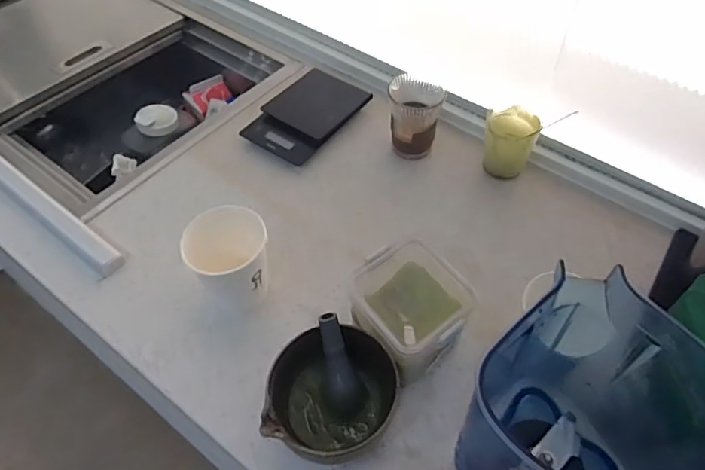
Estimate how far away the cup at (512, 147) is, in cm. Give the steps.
Edge pixels: (512, 106), (512, 179)
Real size ~ 10.6 cm
Size in the image = 179 - 106 = 73 px
Focal length ~ 520 px
Distance = focal length * real size / size in the image = 520 * 10.6 / 73 = 75.5 cm
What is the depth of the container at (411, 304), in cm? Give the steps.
Edge pixels: (368, 258), (446, 354)
Real size ~ 13.5 cm
Size in the image = sqrt((446 - 368)**2 + (354 - 258)**2) = 124 px
Distance = focal length * real size / size in the image = 520 * 13.5 / 124 = 56.6 cm
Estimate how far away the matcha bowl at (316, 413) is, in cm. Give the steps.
Edge pixels: (337, 321), (336, 463)
Real size ~ 14.3 cm
Size in the image = sqrt((337 - 336)**2 + (463 - 321)**2) = 142 px
Distance = focal length * real size / size in the image = 520 * 14.3 / 142 = 52.4 cm
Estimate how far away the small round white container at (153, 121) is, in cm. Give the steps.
Edge pixels: (133, 120), (179, 120)
Real size ~ 8.2 cm
Size in the image = 179 - 133 = 46 px
Distance = focal length * real size / size in the image = 520 * 8.2 / 46 = 92.7 cm
